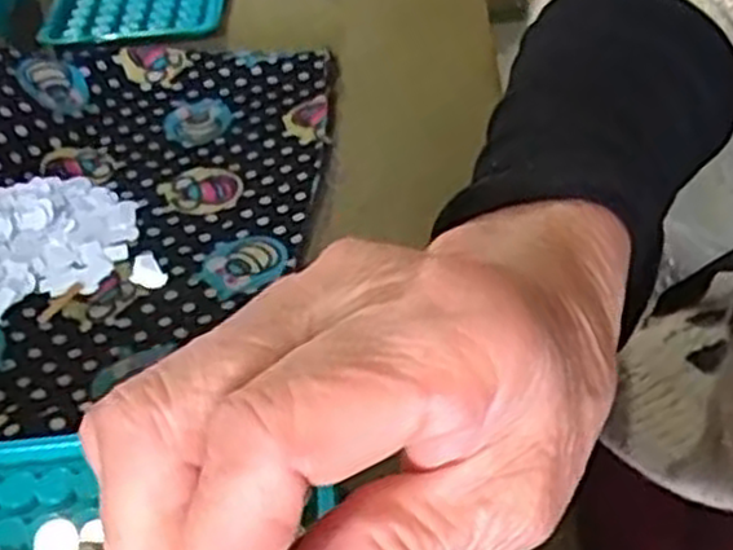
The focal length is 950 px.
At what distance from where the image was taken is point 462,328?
0.531 ft

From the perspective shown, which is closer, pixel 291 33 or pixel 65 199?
pixel 65 199

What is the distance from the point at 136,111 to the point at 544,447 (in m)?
0.319

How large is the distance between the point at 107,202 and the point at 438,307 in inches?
10.69

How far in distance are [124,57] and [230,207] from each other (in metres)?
0.118

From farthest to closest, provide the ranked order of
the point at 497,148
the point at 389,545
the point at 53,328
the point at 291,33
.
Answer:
the point at 291,33
the point at 53,328
the point at 497,148
the point at 389,545

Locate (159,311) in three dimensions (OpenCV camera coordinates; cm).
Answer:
(-7.7, 1.3, 35.6)

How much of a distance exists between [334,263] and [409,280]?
0.051 feet

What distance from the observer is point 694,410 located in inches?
14.40

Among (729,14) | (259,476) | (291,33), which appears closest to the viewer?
(259,476)

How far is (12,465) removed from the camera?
0.293 m

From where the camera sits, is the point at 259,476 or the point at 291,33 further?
the point at 291,33

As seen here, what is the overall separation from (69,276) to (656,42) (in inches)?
9.12

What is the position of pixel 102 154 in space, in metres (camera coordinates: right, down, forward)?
(-0.119, -0.054, 0.429)

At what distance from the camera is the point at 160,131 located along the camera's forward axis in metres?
0.436

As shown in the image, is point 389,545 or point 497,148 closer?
point 389,545

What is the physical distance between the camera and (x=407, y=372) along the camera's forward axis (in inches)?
6.19

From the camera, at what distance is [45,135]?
0.425 m

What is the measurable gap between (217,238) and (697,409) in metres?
0.199

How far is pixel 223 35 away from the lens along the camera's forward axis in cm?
50.5

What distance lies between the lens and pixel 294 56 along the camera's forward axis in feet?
1.524

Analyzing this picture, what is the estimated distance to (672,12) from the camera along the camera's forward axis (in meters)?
0.301

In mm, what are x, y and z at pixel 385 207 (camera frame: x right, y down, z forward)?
(8, -28, 391)
